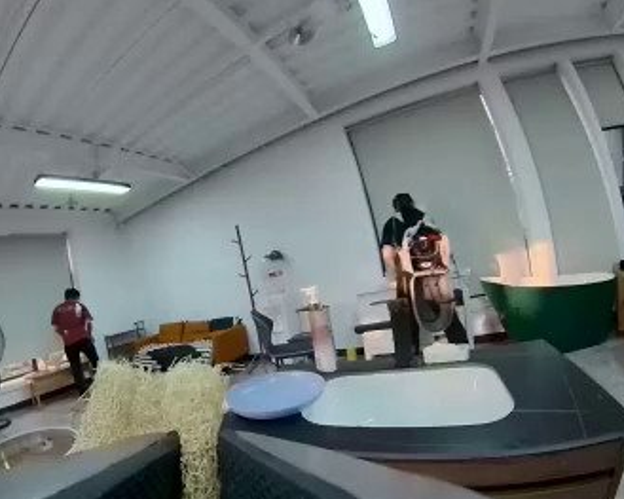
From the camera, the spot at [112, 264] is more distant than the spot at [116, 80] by 2.25 meters.
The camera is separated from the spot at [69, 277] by 3.39 meters.
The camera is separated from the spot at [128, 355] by 3.59 meters.
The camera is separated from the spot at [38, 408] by 2.05 meters.
